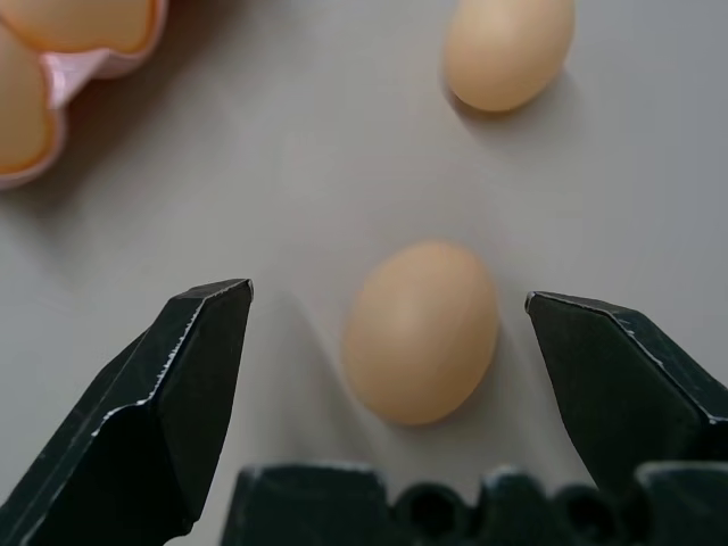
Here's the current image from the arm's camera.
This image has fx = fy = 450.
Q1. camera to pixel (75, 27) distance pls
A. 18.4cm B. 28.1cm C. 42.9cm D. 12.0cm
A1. D. 12.0cm

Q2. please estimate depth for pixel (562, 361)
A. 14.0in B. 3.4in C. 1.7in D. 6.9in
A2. B. 3.4in

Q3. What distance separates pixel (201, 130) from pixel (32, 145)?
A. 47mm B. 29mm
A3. A. 47mm

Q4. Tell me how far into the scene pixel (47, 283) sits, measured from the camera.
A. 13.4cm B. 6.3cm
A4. A. 13.4cm

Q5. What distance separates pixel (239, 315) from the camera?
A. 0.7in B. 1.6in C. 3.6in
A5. C. 3.6in

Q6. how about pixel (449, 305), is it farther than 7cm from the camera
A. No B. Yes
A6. B. Yes

